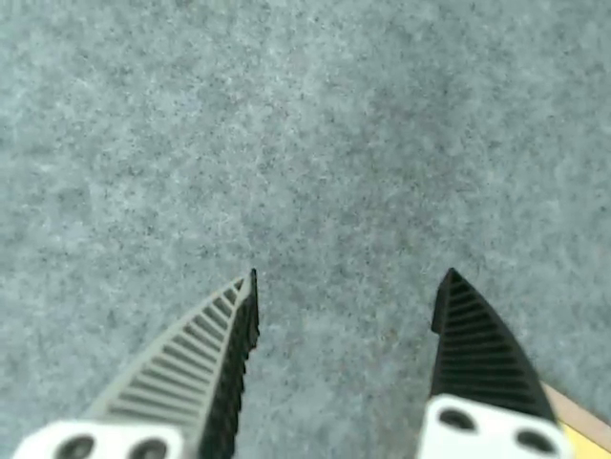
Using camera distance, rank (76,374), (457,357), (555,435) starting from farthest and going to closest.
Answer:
(76,374) → (457,357) → (555,435)

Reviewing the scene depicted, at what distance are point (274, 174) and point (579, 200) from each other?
0.429 ft

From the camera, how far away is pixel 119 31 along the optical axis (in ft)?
0.490

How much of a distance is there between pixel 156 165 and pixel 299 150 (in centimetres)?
5.2

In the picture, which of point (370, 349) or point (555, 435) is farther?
point (370, 349)

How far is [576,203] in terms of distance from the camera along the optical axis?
184 mm

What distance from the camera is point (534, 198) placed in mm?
180

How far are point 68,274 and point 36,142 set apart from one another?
0.150 feet

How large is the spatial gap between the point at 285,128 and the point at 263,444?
0.118 m

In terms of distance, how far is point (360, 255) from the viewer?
6.56 inches

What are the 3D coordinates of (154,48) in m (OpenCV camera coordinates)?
(-0.050, -0.063, 0.151)

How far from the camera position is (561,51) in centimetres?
17.8

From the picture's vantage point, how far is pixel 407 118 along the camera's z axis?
0.549 ft

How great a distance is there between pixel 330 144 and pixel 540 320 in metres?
0.116

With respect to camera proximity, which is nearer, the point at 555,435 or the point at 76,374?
the point at 555,435

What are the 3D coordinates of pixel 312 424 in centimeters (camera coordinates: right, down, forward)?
(0.6, 7.5, 16.6)

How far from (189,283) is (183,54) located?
8.1 cm

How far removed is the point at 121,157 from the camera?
0.151 m

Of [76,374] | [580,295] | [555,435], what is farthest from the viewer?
[580,295]

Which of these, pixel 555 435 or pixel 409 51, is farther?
pixel 409 51

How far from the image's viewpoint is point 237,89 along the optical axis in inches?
6.16

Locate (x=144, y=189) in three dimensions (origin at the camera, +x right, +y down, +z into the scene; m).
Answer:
(-0.054, -0.014, 0.153)

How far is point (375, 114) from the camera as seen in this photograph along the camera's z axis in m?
0.165
